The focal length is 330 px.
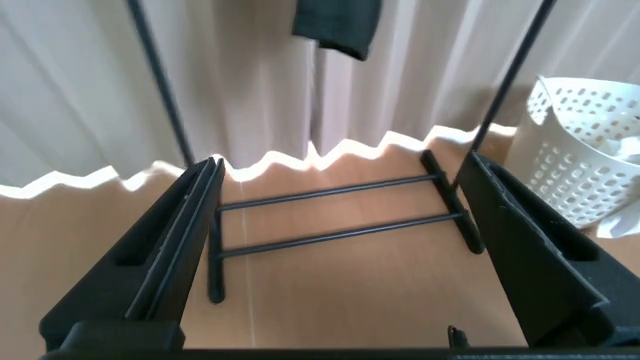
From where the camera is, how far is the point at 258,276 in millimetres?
888

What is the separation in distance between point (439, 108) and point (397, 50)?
31.5 centimetres

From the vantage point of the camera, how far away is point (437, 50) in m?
0.957

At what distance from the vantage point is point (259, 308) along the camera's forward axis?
829 millimetres

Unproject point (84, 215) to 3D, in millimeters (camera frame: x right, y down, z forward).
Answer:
(-741, 112, 1033)

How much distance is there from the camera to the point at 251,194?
1.088m

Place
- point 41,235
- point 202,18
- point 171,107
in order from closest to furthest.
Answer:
point 171,107
point 202,18
point 41,235

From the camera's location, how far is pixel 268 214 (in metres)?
1.028

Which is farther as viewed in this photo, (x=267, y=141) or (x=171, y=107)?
(x=267, y=141)

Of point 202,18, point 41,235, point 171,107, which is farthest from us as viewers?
point 41,235

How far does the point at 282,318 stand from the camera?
0.814 meters

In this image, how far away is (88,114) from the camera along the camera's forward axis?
89.5 centimetres

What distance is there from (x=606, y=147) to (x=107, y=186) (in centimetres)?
158.1

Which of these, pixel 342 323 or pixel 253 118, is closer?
pixel 342 323

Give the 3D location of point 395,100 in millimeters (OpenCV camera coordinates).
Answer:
(275, -277, 1119)

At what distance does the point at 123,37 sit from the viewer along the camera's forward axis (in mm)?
760

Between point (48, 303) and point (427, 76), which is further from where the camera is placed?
point (427, 76)

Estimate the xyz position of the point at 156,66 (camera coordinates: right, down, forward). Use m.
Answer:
(-0.279, -0.200, 0.566)

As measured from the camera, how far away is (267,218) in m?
1.019

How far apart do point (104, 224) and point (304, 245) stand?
0.632 meters

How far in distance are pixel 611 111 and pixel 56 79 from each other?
158.8 centimetres

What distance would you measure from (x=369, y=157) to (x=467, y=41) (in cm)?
49.1

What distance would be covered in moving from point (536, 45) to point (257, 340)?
1.192 m
